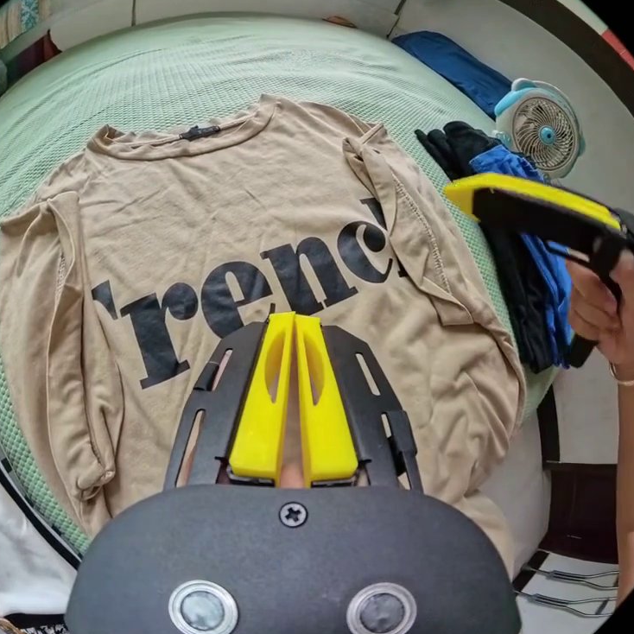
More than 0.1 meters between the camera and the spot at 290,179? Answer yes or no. yes
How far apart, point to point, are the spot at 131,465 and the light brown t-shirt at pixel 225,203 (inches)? Estimated: 10.6 inches.
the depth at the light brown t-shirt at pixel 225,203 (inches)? Depth: 9.0 inches.
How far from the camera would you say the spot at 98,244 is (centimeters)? Around 17.1 centimeters.
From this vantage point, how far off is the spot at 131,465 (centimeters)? It's 14.7 centimeters away.
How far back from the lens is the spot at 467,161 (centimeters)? That's 30.6 centimeters.
